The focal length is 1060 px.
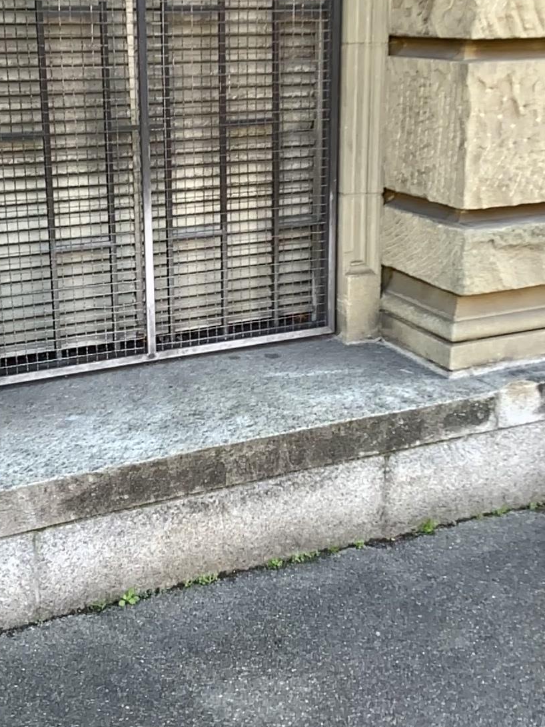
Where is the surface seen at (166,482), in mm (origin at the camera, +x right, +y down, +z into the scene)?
(-287, 321, 2903)

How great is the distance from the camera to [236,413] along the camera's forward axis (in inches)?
122

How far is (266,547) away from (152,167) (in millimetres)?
1255

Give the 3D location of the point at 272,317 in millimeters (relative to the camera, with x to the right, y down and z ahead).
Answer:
(-2, -163, 3761)

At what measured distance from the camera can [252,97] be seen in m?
3.46

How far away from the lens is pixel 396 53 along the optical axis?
10.9 feet

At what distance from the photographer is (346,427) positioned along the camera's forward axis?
3109 mm

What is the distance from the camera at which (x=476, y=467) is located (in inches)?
132

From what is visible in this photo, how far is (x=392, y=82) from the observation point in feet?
11.0

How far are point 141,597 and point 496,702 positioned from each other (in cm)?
98

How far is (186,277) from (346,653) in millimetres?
1398

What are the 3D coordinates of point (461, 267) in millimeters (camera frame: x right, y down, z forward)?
(591, -299, 3302)

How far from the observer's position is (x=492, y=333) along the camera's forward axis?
3448 millimetres

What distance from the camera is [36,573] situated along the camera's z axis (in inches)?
110

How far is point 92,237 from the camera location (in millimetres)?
3368
